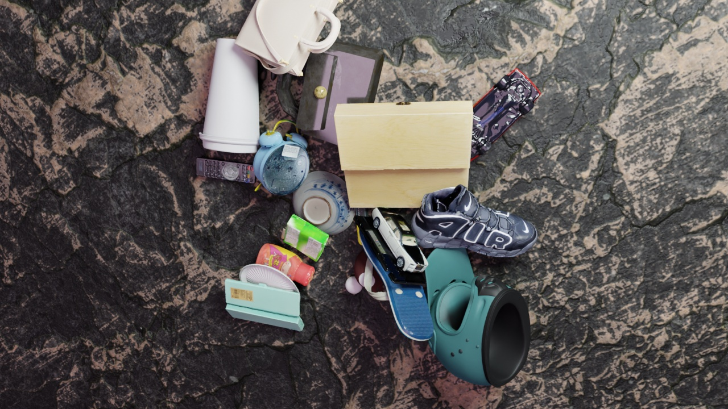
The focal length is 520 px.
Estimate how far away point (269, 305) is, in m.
1.215
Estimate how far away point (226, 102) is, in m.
1.023
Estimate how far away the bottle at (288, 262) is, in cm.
121.3
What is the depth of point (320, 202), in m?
1.119
